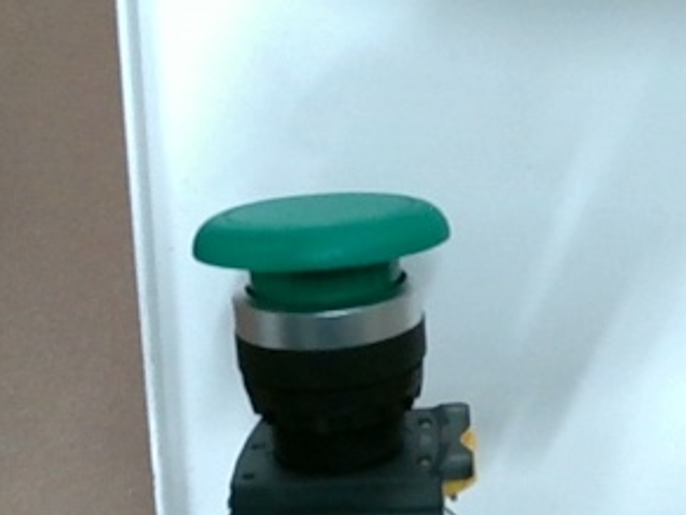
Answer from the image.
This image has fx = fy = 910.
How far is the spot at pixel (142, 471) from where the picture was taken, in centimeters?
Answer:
~27.4 centimeters
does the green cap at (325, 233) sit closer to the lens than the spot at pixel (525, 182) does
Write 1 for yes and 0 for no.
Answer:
1
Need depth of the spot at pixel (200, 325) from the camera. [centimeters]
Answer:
~18.7 centimeters
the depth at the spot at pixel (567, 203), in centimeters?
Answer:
~18.1 centimeters
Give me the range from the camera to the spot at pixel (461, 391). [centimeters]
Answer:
~19.5 centimeters
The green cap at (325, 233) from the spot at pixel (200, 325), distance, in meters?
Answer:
~0.063 meters
